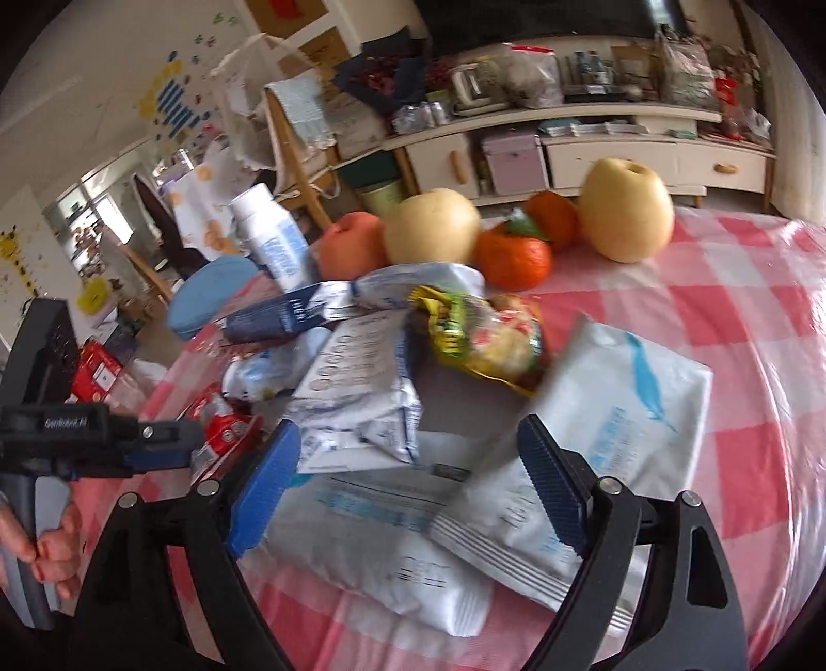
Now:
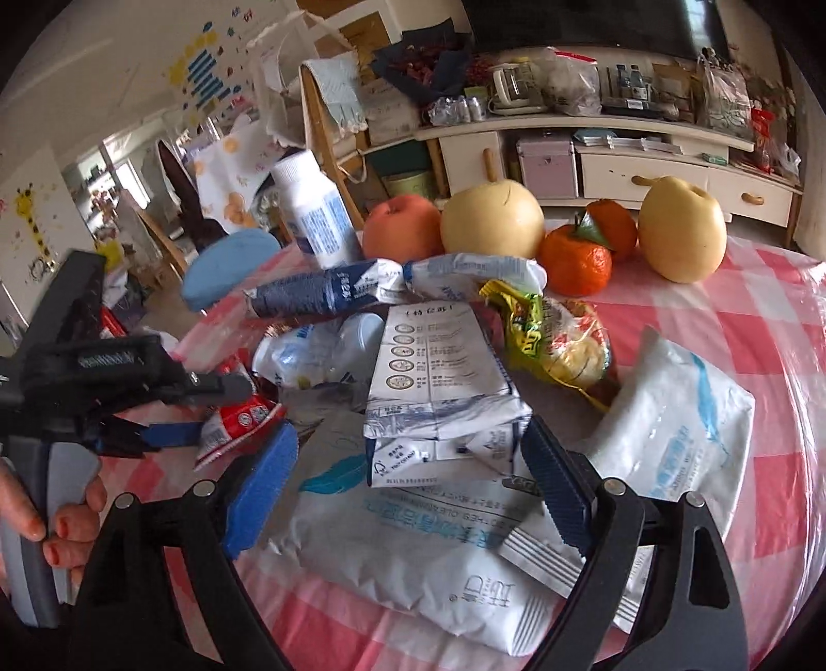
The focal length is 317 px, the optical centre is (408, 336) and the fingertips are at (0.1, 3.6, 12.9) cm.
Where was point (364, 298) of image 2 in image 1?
[315, 318]
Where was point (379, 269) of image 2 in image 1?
[325, 291]
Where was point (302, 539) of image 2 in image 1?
[268, 530]
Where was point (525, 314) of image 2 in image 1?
[446, 315]
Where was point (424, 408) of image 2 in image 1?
[326, 403]
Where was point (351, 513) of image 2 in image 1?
[305, 504]
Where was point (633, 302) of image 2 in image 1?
[575, 289]
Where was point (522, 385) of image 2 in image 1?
[453, 382]
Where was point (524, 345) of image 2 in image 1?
[445, 344]
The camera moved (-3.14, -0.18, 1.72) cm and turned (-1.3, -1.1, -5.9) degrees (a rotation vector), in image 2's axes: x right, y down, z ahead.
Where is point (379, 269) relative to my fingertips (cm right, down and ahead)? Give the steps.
In image 1: (325, 291)
Lens distortion: small
Corrected for the turn = (325, 291) rotated by (1.3, 1.1, 5.9) degrees = (337, 276)
Disparity in x = 337 - 379 = -42 px
Pixels from centre = 337 - 408 = -71 px
Depth = (focal length * move right - pixels from centre * move ahead) / disparity = (317 * (-3.14) - (-71) * 1.72) / (-42) = (-995.38 - (-122.12)) / (-42) = -873.26 / (-42) = 20.8 cm
Right of the camera = (x - centre x) * depth / focal length = (379 - 408) * 20.8 / 317 = -1.9 cm
Down from the camera = (y - centre y) * depth / focal length = (269 - 336) * 20.8 / 317 = -4.4 cm
From the fingertips = (right, down, depth) - fingertips = (-1.9, -4.4, 20.8) - (0.1, 3.6, 12.9) = (-2.0, -8.0, 7.9) cm
Would closing now pinch that exact spot? no
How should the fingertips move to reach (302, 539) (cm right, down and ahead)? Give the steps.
In image 1: (268, 530)
Lens distortion: too large to triangulate
Depth by eye: about 11.6 cm
Right of the camera: about -4.8 cm
Down from the camera: about 9.2 cm
From the fingertips = (right, down, depth) - fingertips = (-4.8, 9.2, 11.6) - (0.1, 3.6, 12.9) = (-4.9, 5.6, -1.3) cm
Would closing now pinch that exact spot? no
